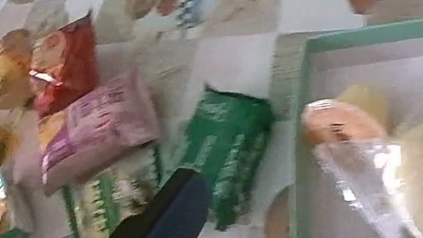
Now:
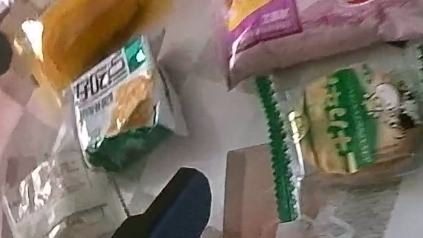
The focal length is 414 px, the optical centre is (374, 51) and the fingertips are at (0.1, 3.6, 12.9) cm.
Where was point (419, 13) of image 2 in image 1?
[143, 124]
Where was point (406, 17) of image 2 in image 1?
[133, 130]
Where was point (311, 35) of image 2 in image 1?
[81, 153]
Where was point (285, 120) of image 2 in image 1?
[75, 212]
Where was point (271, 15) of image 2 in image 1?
[57, 144]
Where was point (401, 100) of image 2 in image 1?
[132, 189]
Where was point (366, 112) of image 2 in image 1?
[113, 201]
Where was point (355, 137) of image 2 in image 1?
[108, 218]
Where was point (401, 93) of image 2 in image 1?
[132, 184]
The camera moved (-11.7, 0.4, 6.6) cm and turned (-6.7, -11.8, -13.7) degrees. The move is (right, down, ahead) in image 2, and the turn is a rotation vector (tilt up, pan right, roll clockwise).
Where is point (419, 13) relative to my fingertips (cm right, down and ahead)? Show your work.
Same point in image 1: (143, 124)
Lens distortion: too large to triangulate
Estimated depth ≈ 18.1 cm
Right of the camera = (x - centre x) · depth / focal length = (419 - 374) · 18.1 / 414 = 2.0 cm
Down from the camera = (y - centre y) · depth / focal length = (13 - 51) · 18.1 / 414 = -1.7 cm
From the fingertips = (right, down, depth) - fingertips = (2.0, -1.7, 18.1) - (0.1, 3.6, 12.9) = (1.9, -5.3, 5.2) cm
Would closing now pinch that exact spot? no
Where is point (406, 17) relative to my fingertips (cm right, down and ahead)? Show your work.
Same point in image 1: (133, 130)
Lens distortion: too large to triangulate
Estimated depth ≈ 17.8 cm
Right of the camera = (x - centre x) · depth / focal length = (406 - 374) · 17.8 / 414 = 1.4 cm
Down from the camera = (y - centre y) · depth / focal length = (17 - 51) · 17.8 / 414 = -1.5 cm
From the fingertips = (right, down, depth) - fingertips = (1.4, -1.5, 17.8) - (0.1, 3.6, 12.9) = (1.3, -5.1, 4.9) cm
Would closing now pinch that exact spot? no
